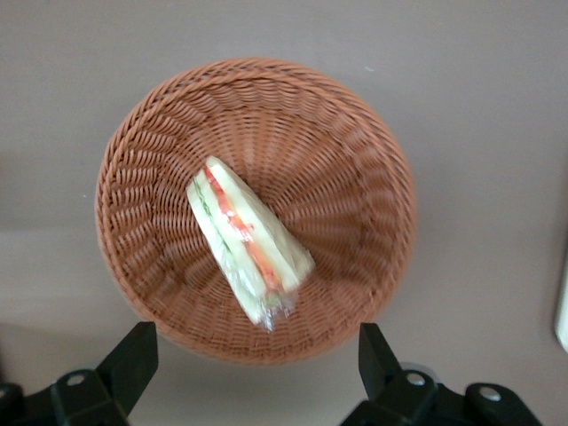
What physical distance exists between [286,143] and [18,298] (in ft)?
1.137

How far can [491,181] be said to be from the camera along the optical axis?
0.351 m

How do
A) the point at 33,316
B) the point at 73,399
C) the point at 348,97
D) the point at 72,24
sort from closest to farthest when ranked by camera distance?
the point at 73,399 < the point at 348,97 < the point at 72,24 < the point at 33,316

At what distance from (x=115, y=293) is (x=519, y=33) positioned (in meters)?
0.483

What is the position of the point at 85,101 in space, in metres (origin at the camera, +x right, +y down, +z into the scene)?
(-0.193, -0.112, 0.329)

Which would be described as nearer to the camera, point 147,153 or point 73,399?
point 73,399

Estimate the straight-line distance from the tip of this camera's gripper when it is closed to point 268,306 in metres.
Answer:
0.104

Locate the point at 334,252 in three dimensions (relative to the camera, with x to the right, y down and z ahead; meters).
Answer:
(0.049, 0.036, 0.358)

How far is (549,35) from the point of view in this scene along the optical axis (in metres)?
0.315

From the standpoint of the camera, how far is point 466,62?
1.052 feet

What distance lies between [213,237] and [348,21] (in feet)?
0.751

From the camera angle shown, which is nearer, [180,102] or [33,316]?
[180,102]

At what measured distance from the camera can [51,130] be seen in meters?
0.336

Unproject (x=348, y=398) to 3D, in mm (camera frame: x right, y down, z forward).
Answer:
(76, 223, 423)

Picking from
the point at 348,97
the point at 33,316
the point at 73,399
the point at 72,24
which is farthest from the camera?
the point at 33,316

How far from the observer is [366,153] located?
31.0 centimetres

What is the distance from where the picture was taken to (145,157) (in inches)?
12.50

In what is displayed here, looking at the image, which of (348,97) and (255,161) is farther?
(255,161)

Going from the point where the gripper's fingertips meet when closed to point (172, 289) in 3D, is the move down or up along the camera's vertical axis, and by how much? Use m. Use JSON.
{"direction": "down", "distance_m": 0.023}

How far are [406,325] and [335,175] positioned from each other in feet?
0.647

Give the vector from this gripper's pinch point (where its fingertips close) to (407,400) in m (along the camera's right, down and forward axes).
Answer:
(0.045, -0.002, -0.070)

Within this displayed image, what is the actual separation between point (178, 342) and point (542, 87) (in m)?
0.432

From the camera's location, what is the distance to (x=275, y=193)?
34.5cm

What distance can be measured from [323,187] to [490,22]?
21.2 cm

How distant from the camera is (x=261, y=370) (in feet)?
1.351

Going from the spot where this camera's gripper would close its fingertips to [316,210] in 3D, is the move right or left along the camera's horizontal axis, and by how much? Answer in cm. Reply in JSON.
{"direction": "right", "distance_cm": 4.2}

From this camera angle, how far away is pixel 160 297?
0.349 m
